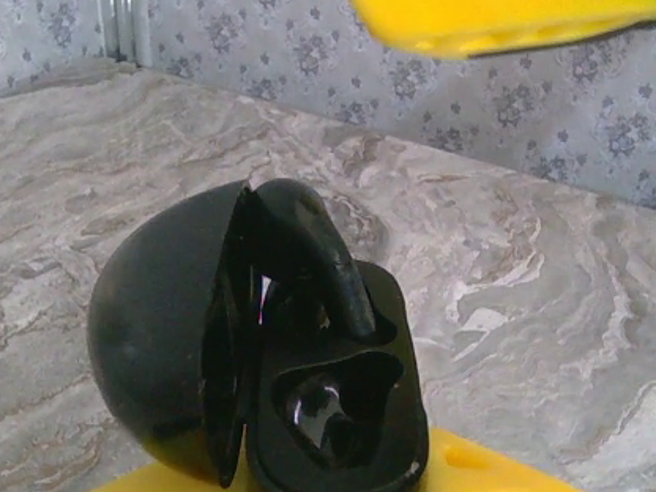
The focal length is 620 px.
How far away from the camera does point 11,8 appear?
61.9cm

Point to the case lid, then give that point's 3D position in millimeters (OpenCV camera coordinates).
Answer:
(163, 330), at (-16, 8, 60)

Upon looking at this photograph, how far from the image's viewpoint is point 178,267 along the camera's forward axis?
0.066m

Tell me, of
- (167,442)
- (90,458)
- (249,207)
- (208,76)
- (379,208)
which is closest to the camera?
(167,442)

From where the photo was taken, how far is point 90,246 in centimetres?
43.3

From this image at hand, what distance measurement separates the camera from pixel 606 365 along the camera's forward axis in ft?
1.299

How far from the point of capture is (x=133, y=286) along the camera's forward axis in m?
0.065

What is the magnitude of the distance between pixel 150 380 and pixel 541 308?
41.2cm

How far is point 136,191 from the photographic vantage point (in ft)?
1.624

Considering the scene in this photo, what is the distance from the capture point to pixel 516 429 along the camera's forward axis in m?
0.347

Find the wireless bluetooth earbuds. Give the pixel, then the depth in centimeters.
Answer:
[320, 259], 8.2 centimeters

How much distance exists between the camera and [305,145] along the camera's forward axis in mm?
589

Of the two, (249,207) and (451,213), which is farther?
(451,213)

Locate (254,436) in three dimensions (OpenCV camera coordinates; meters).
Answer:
(-0.008, 0.021, 0.067)

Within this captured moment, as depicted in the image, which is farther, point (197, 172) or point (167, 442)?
point (197, 172)

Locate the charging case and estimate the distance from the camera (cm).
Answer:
[289,395], 7.4 cm

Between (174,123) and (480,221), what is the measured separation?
30.3 centimetres

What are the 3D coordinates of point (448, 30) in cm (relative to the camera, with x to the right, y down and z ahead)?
(2.0, -3.6, 10.3)

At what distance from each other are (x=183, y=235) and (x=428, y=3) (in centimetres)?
5.9

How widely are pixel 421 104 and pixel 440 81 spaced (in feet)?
0.113
